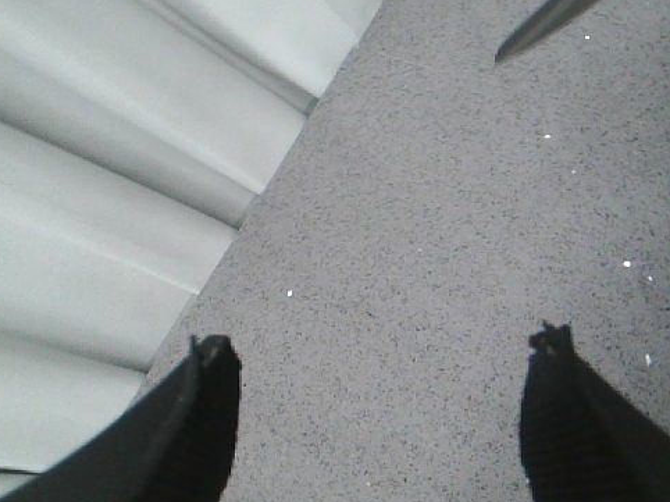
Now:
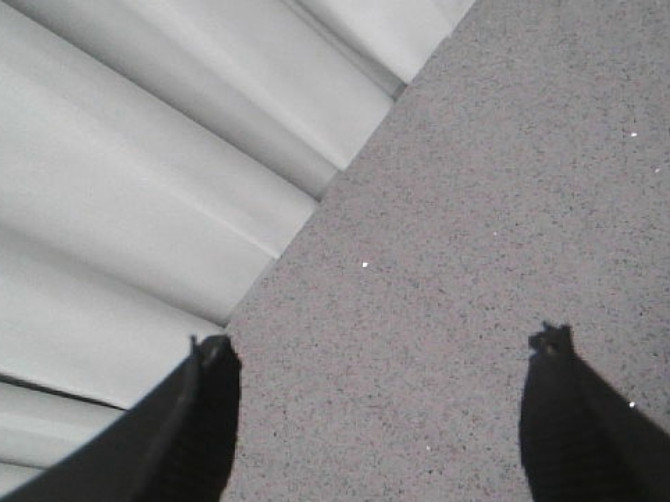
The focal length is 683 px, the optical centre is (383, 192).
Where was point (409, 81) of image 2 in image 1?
[320, 95]
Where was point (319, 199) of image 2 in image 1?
[237, 227]
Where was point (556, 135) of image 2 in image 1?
[472, 142]
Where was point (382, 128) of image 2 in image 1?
[296, 147]
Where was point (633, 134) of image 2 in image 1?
[546, 136]
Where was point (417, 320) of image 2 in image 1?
[348, 348]
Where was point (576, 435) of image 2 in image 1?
on the gripper
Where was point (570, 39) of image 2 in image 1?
[477, 42]
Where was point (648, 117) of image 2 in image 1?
[560, 117]
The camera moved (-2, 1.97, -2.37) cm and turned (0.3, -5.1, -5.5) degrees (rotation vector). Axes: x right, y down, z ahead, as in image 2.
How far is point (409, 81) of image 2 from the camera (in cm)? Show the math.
Match in image 1: (320, 95)
Lens distortion: small
Corrected for the turn = (320, 95) rotated by (-0.3, 5.1, 5.5) degrees = (390, 96)
Shift in x = 390 - 409 = -19 px
Pixels from centre = 390 - 383 = 7 px
Depth = (focal length * move right - pixels from centre * move ahead) / shift = (683 * (-2) - 7 * (-2.37)) / (-19) = (-1366 - (-16.59)) / (-19) = -1349.41 / (-19) = 71.0 cm
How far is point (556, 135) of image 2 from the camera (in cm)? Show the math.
Match in image 1: (472, 142)
Lens distortion: small
Corrected for the turn = (472, 142) rotated by (-0.3, 5.1, 5.5) degrees = (539, 157)
Shift in y = 157 - 135 = 22 px
Pixels from centre = 157 - 192 = -35 px
Depth = (focal length * move down - pixels from centre * move ahead) / shift = (683 * 1.97 - (-35) * (-2.37)) / 22 = (1345.51 - 82.95) / 22 = 1262.56 / 22 = 57.4 cm
